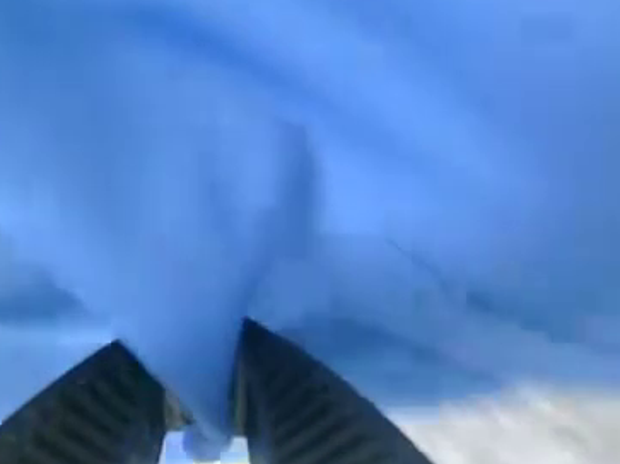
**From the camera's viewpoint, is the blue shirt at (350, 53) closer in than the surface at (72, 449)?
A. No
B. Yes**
A

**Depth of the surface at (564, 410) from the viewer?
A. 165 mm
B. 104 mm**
A

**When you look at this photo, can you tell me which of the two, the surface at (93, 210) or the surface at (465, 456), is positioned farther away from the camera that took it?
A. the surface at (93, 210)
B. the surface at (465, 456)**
B

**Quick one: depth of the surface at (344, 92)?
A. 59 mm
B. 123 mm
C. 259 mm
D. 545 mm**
B

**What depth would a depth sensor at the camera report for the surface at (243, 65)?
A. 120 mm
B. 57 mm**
A

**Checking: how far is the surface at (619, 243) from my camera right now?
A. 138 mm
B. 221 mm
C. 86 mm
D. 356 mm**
A

